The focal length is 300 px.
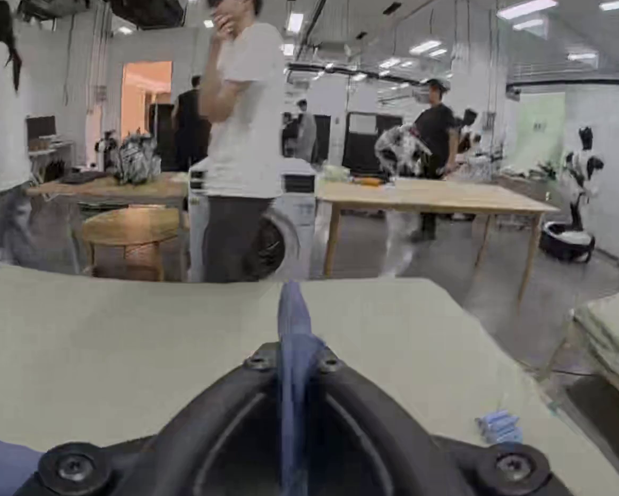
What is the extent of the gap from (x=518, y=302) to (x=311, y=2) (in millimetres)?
9155

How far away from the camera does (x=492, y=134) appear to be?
541.1cm

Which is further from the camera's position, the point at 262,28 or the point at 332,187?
the point at 332,187

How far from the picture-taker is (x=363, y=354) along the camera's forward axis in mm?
683

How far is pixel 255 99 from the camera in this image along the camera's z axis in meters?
0.86

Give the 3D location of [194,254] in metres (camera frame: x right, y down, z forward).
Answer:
(-0.555, 0.041, 1.387)

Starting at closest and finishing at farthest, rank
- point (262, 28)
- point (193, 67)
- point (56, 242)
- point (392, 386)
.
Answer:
point (392, 386) < point (262, 28) < point (56, 242) < point (193, 67)

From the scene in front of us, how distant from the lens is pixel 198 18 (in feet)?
20.04

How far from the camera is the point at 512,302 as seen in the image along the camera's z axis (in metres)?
2.01

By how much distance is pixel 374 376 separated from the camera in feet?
2.03

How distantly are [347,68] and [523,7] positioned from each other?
520.8 cm

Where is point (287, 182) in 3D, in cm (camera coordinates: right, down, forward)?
(-9.8, -29.3, 131.9)

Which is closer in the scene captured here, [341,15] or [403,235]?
[403,235]

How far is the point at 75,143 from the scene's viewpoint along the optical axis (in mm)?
4380

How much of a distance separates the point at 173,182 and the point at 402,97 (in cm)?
757.7

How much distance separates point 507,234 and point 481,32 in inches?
180.81

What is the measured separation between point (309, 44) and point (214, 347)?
28.240ft

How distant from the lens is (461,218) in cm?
388.8

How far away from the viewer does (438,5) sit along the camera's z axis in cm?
521.2

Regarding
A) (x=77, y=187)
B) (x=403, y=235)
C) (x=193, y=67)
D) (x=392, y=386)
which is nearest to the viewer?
(x=392, y=386)

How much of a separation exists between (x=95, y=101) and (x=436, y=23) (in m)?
8.03

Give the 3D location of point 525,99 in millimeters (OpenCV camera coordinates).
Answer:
(3684, -2339, 3798)

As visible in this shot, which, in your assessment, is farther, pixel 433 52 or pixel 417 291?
pixel 433 52
